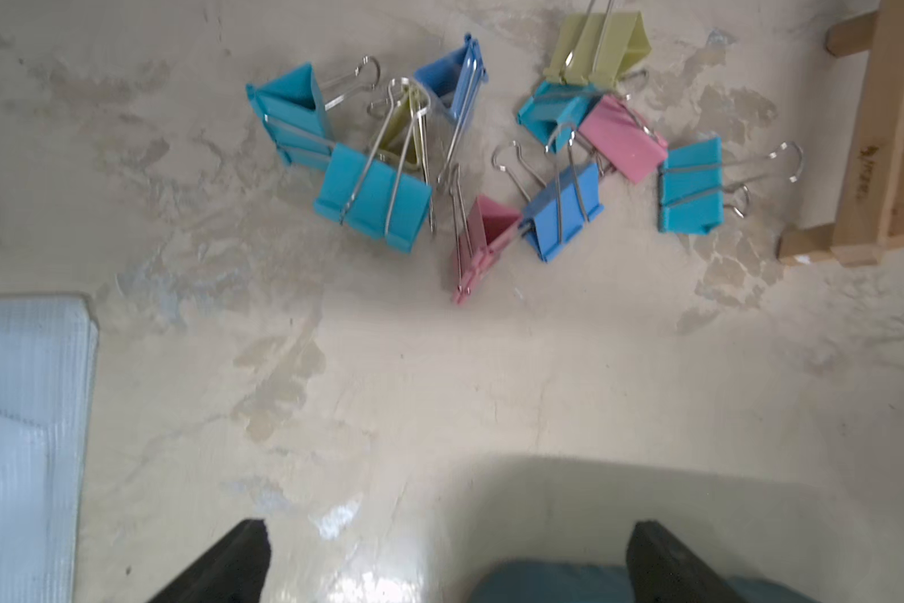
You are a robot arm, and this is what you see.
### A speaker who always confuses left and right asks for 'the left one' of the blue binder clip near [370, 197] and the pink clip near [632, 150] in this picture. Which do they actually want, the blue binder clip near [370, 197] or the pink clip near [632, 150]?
the pink clip

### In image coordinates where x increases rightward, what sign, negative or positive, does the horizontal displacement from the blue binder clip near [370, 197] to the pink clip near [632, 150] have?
positive

